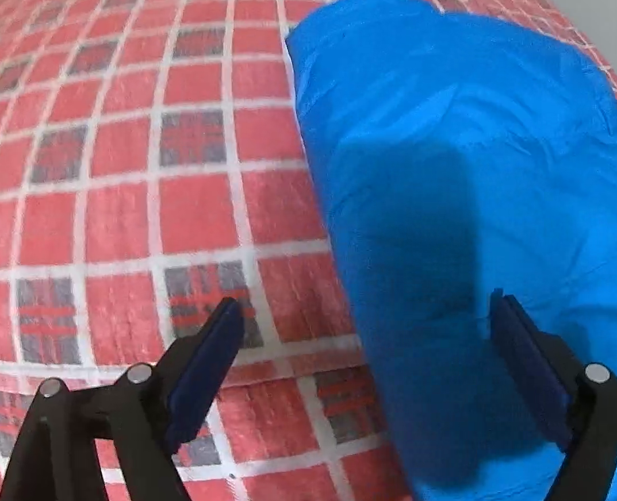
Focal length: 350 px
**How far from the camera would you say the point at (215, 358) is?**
9.6 centimetres

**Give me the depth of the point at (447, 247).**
12.2 centimetres

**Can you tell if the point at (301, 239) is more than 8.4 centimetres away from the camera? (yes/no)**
yes

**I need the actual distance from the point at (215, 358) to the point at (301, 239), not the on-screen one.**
10.0 centimetres

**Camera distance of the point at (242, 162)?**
19.8 centimetres

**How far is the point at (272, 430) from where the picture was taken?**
14.7 centimetres

